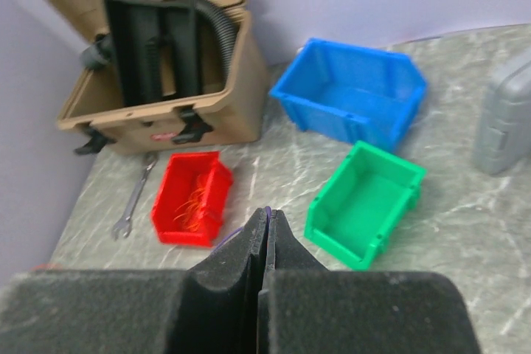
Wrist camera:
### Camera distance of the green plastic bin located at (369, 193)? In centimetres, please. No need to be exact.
56 centimetres

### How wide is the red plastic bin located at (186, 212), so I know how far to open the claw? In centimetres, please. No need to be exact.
13 centimetres

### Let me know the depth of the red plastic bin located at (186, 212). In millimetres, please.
679 millimetres

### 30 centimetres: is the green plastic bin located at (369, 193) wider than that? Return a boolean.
False

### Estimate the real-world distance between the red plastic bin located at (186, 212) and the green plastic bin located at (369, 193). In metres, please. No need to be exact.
0.38 metres

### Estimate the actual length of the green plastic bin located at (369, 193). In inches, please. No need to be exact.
7 inches

